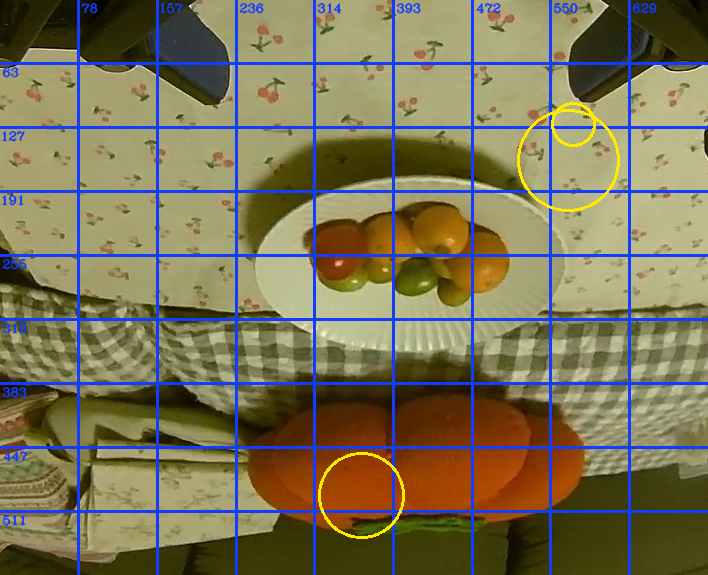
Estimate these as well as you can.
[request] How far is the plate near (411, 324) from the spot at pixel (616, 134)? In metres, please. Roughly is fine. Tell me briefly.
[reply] The distance is about 0.22 m.
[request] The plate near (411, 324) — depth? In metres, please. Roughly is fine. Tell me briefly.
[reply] It's roughly 0.43 m from the lens.
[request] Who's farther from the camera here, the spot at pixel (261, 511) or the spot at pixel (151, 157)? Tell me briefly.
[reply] The spot at pixel (261, 511) is further away.
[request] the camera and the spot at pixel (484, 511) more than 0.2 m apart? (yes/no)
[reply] Yes
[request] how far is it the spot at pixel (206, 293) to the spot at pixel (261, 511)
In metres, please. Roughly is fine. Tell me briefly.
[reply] ~0.45 m
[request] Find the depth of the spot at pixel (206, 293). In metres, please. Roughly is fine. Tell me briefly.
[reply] Approximately 0.43 m.
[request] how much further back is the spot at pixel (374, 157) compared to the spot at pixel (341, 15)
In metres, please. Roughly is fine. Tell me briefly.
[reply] Looks like 0.08 m.
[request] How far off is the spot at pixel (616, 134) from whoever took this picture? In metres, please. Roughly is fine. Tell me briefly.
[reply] 0.28 m from the camera.
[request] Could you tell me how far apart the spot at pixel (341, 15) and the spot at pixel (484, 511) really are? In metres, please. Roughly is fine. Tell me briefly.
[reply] I get 0.47 m.
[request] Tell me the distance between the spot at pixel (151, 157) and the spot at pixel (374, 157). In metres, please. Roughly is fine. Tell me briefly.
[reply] Close to 0.14 m.
